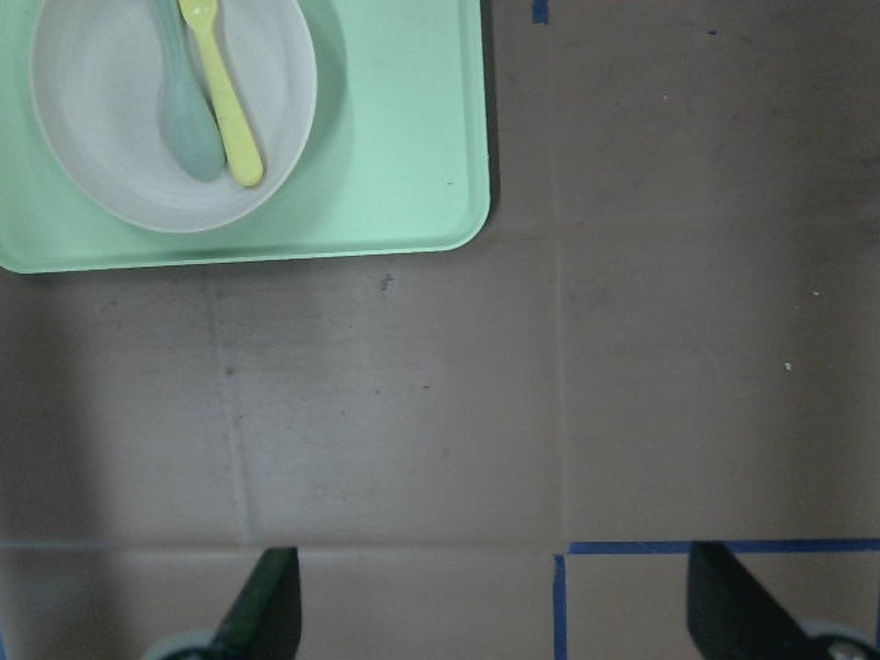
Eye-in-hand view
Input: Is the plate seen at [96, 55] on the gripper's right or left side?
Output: left
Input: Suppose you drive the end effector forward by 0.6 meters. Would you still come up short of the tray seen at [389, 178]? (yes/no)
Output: No.
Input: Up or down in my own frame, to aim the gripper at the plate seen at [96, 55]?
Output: up
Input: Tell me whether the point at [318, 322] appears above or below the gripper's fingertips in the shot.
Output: Above.
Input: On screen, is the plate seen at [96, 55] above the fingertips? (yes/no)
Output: Yes.
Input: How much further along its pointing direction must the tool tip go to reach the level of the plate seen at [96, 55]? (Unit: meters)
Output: 0.30
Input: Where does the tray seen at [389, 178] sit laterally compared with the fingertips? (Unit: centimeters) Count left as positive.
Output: 5
